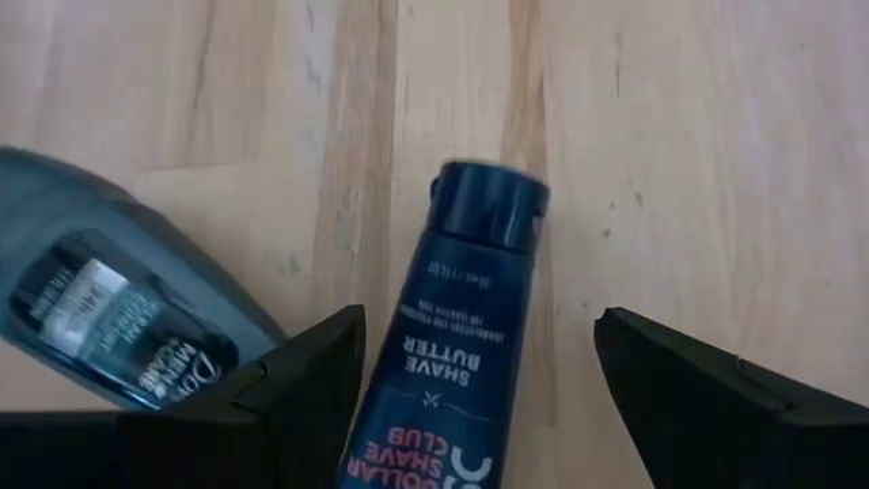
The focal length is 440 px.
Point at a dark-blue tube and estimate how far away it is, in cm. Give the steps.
Pixel: (441, 338)
Edges: (391, 322), (520, 345)
Apparent size = sqrt((520 - 391)**2 + (345 - 322)**2) = 131 px
True size ~ 3.2 cm
Distance from the camera = focal length * true size / apparent size = 440 * 3.2 / 131 = 10.7 cm
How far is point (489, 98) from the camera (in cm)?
13.9
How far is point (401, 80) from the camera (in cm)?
14.5
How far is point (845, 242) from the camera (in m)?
0.115
